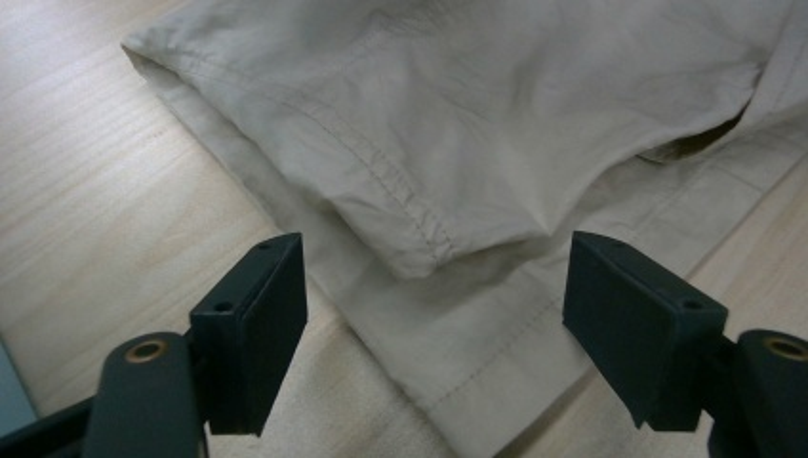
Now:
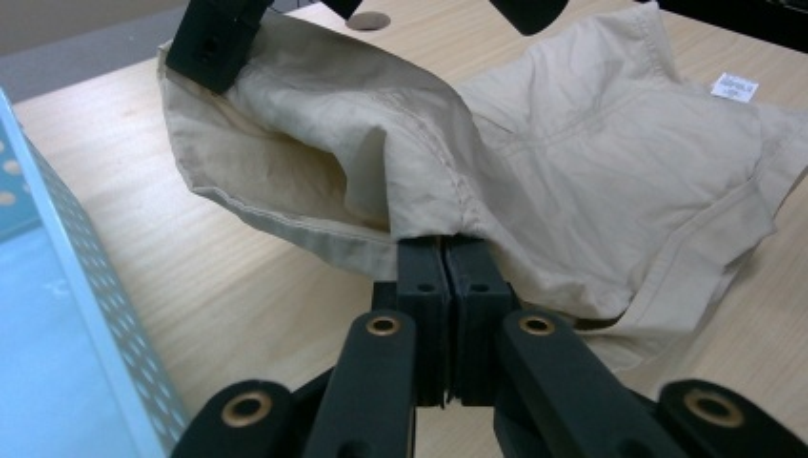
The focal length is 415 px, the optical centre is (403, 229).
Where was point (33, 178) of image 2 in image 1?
out of view
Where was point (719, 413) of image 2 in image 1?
on the gripper
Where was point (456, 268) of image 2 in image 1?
on the gripper
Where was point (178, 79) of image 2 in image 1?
moved
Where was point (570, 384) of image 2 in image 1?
on the gripper
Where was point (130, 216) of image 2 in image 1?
out of view
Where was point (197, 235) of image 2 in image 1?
[45, 109]
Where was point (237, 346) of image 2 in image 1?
[95, 250]
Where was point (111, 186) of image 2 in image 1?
out of view
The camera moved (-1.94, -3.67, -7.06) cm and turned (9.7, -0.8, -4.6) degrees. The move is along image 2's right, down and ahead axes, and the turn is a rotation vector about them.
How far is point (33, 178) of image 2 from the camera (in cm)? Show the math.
Match in image 1: out of view, so can't triangulate
Depth by eye ≈ 17.0 cm
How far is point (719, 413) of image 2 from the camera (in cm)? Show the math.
Match in image 1: it moves with the camera, so can't triangulate
Depth by eye ≈ 5.3 cm
